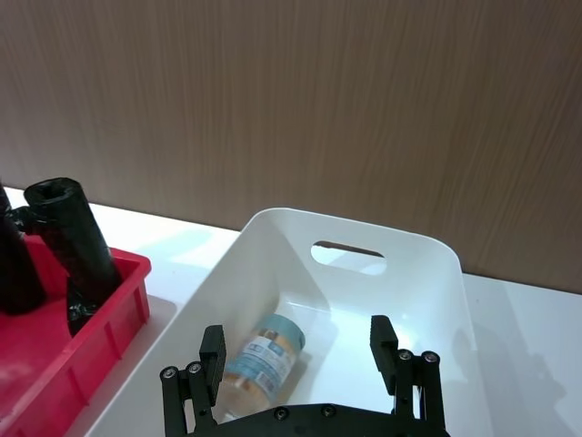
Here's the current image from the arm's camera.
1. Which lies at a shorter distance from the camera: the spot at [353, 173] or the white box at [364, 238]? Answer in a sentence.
Of the two, the spot at [353, 173] and the white box at [364, 238], the one nearest the camera is the white box at [364, 238].
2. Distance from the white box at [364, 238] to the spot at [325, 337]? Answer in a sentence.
The spot at [325, 337] and the white box at [364, 238] sit about 11.2 cm from each other.
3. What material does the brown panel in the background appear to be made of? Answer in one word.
Wood
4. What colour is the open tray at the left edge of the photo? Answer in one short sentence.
The tray is red.
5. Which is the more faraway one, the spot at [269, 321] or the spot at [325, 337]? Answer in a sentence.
Of the pair the spot at [269, 321] and the spot at [325, 337], the one farther out is the spot at [325, 337].
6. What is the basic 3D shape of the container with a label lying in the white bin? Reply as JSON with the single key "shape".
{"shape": "cylinder"}
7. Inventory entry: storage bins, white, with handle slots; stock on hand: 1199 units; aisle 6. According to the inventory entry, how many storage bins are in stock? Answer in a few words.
1199 units
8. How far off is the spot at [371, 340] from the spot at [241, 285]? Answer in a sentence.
The Euclidean distance from the spot at [241, 285] to the spot at [371, 340] measures 19.8 cm.
